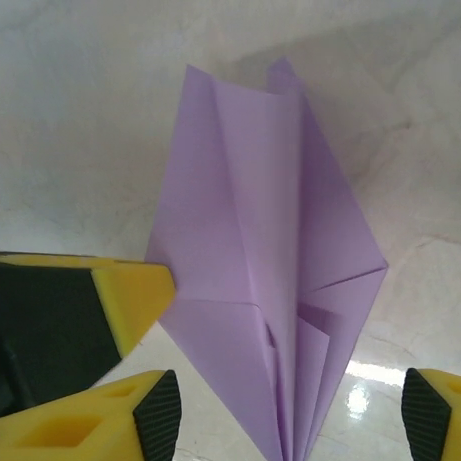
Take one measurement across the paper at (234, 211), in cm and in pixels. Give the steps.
Physical size: about 17.3 cm
Opposite edges: (181, 99), (327, 407)
Size in the image = sqrt((327 - 181)^2 + (407 - 99)^2) = 341 px
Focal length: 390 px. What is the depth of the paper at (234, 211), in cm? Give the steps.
Depth = focal length * physical size / size in the image = 390 * 17.3 / 341 = 19.8 cm
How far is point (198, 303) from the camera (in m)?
0.193
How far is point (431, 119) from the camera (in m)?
0.155
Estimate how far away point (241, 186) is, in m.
0.188
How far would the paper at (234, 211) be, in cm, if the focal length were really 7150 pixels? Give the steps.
Depth = focal length * physical size / size in the image = 7150 * 17.3 / 341 = 362.7 cm
